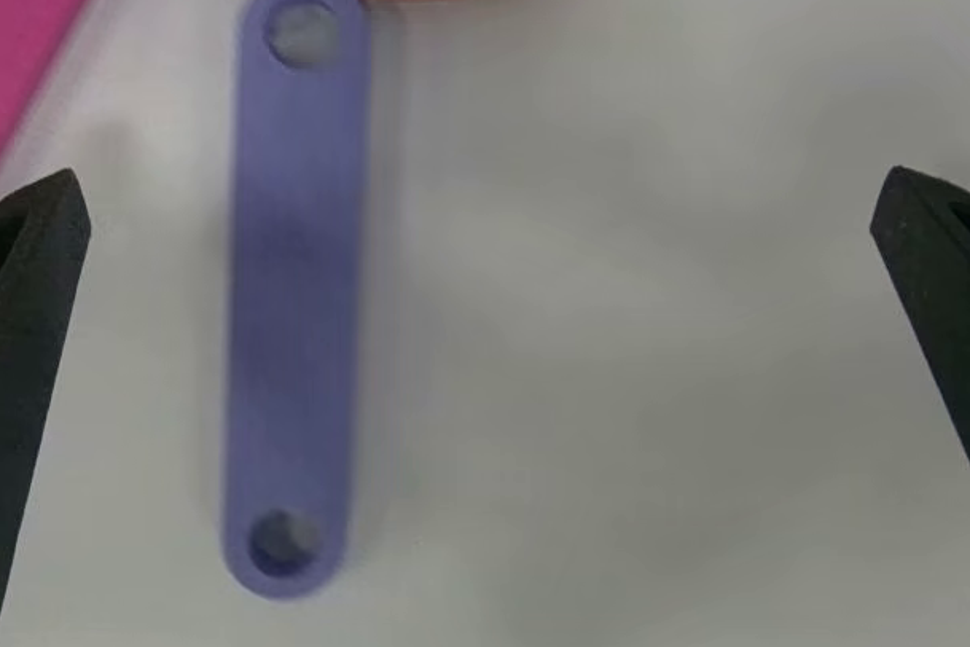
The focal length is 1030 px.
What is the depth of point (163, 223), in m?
0.148
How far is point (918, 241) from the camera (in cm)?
11.1
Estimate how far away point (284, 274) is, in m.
0.144
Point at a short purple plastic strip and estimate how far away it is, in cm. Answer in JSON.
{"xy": [305, 40], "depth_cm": 14.5}
